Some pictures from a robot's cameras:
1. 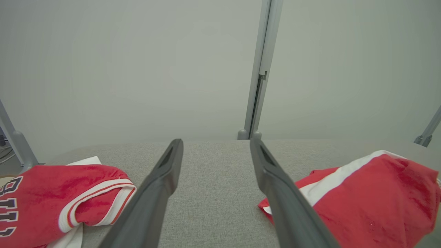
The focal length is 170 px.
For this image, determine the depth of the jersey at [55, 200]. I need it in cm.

20.5 cm

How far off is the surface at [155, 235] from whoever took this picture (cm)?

6.4 cm

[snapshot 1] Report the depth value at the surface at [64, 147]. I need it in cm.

72.2 cm

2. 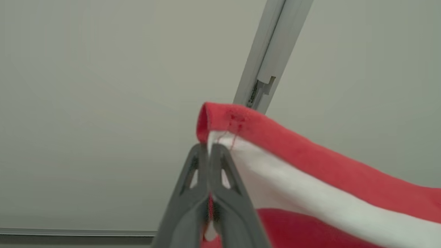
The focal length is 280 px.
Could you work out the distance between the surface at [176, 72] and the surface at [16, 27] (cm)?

20.3 cm

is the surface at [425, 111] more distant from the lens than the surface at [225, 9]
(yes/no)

yes

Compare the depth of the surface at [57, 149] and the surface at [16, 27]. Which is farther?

the surface at [57, 149]

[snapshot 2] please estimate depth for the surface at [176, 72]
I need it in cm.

40.7 cm

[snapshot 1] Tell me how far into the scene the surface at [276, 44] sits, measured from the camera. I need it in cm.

61.7 cm

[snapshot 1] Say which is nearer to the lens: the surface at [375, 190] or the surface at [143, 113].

the surface at [375, 190]

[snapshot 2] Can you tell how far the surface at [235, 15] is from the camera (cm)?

38.7 cm

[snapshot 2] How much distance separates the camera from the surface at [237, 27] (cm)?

39.6 cm

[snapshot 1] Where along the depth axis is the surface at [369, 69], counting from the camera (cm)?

69.0 cm

